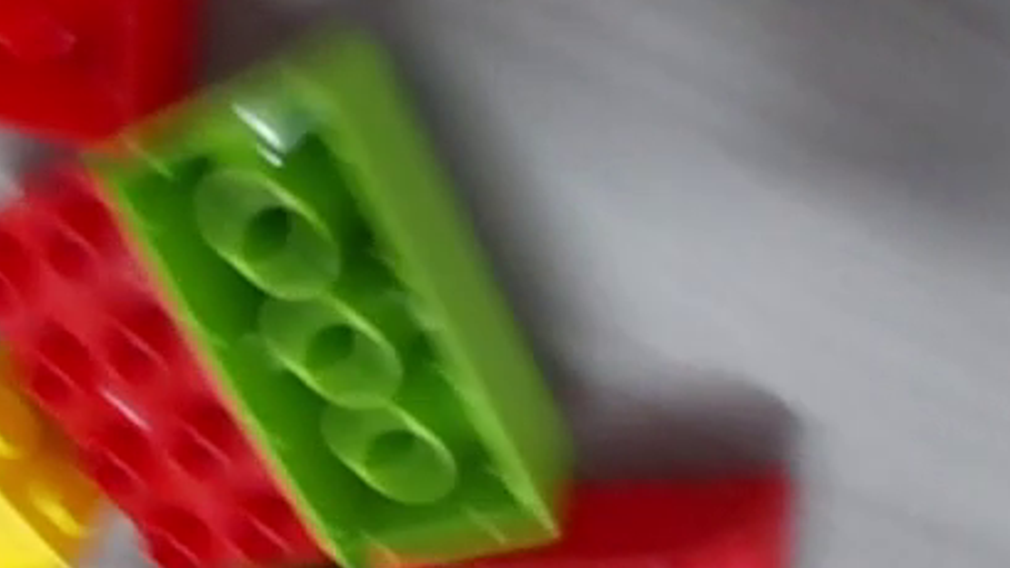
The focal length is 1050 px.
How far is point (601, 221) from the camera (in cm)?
13.2
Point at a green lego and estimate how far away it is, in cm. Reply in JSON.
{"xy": [287, 203], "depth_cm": 11.9}
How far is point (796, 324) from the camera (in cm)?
13.0
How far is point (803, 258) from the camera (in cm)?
12.7
